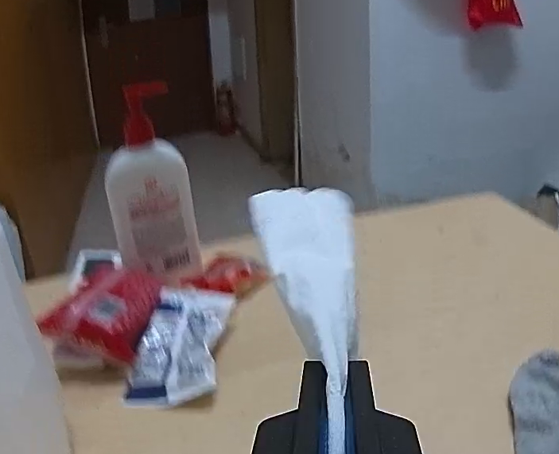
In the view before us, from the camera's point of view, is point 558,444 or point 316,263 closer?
point 316,263

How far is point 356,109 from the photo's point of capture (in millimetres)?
1784

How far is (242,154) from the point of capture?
11.543ft

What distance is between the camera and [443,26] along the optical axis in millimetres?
1592

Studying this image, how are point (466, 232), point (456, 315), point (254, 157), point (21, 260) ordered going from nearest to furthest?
point (456, 315) < point (466, 232) < point (21, 260) < point (254, 157)

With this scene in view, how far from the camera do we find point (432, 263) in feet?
1.636

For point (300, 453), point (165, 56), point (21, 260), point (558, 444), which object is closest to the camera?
point (300, 453)

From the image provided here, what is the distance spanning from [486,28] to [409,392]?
171.0cm

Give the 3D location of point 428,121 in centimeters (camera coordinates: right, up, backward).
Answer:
(54.7, 39.7, -173.1)

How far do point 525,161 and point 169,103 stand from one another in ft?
9.834

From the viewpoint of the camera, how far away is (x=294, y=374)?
36.4 centimetres

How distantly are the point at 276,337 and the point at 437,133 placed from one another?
5.068 feet

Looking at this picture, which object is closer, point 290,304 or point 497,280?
point 290,304

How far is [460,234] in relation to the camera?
0.553m

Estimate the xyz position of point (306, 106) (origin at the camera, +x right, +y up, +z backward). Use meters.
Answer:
(0.124, 0.583, -2.318)

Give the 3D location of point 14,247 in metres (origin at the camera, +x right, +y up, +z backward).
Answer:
(-0.909, -0.060, -1.503)

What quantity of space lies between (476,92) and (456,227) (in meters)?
1.383

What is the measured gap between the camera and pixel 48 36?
7.592 feet

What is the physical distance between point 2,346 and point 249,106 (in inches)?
135.46

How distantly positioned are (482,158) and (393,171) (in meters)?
0.411

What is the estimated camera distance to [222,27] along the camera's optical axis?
3887 millimetres

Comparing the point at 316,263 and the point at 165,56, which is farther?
the point at 165,56

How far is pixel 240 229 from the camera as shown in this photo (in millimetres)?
2392
